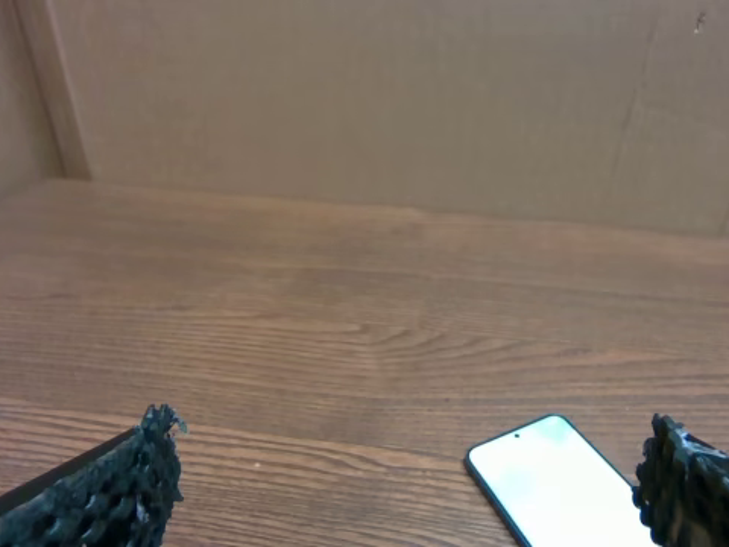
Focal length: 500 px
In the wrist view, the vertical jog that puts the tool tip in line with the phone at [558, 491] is 0.154 metres down.
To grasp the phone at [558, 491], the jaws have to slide right.
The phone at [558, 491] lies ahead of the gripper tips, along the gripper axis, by 0.120 metres.
